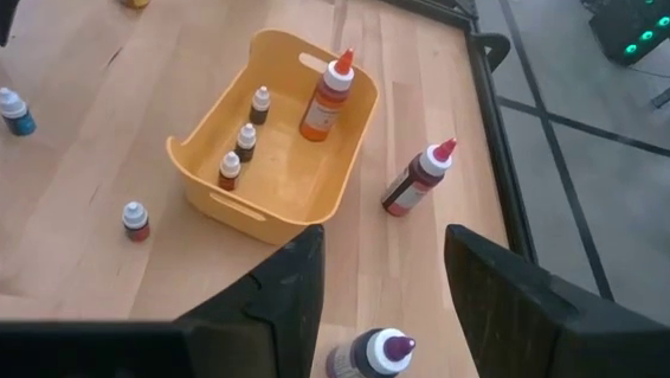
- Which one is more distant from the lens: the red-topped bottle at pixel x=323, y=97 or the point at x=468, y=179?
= point at x=468, y=179
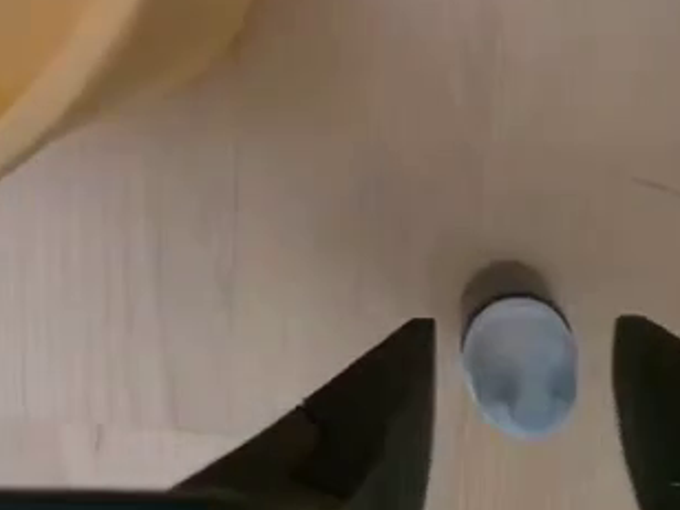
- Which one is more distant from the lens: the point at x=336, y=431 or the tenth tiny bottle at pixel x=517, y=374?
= tenth tiny bottle at pixel x=517, y=374
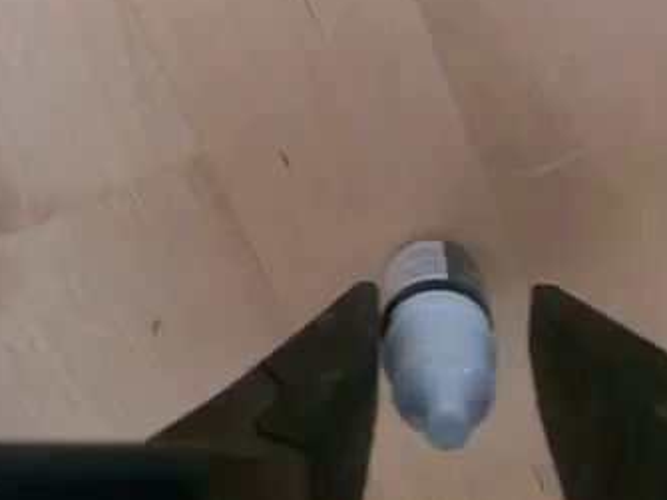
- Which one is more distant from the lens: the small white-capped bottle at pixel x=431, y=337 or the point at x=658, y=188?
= point at x=658, y=188
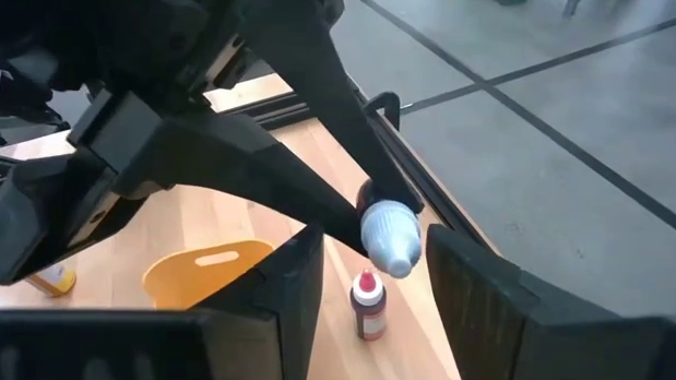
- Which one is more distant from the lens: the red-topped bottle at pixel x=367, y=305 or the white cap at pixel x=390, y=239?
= red-topped bottle
